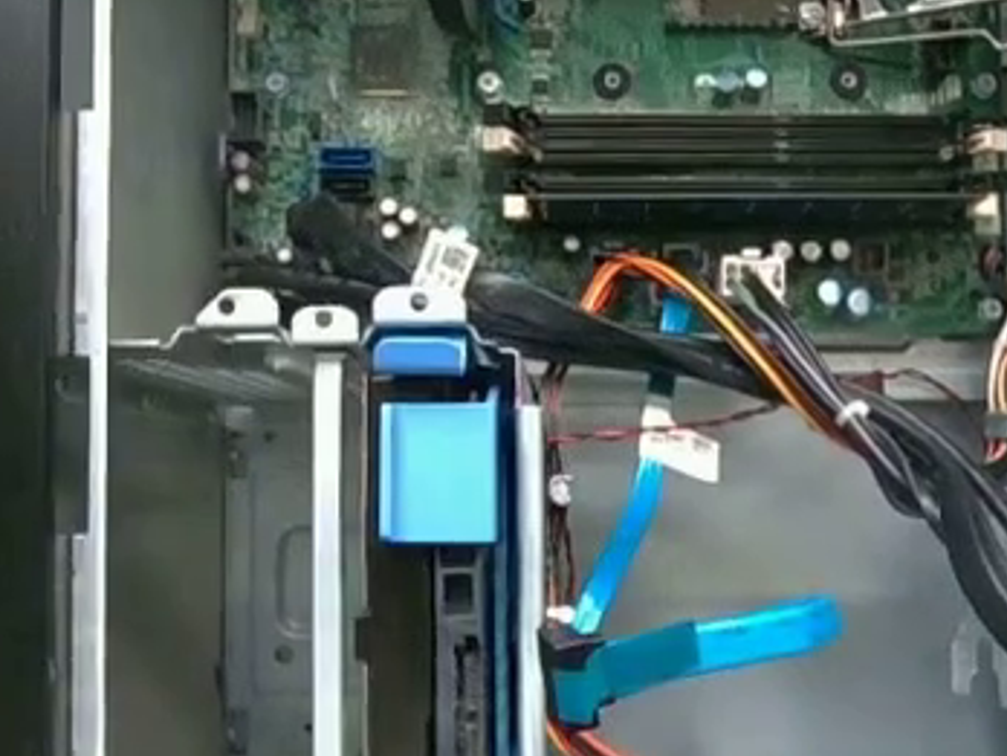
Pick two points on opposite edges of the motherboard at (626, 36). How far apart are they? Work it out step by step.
True size ≈ 23.5 cm
Opposite edges: (232, 36), (993, 36)
Size in pixels = 993 - 232 = 761 px
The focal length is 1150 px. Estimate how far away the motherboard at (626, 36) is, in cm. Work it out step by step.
Distance from the camera = focal length × true size / size in pixels = 1150 × 23.5 / 761 = 35.5 cm
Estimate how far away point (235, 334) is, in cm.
22.2
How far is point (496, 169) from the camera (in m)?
0.345
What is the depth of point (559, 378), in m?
0.307
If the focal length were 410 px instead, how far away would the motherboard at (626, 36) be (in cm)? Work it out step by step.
Distance from the camera = focal length × true size / size in pixels = 410 × 23.5 / 761 = 12.7 cm
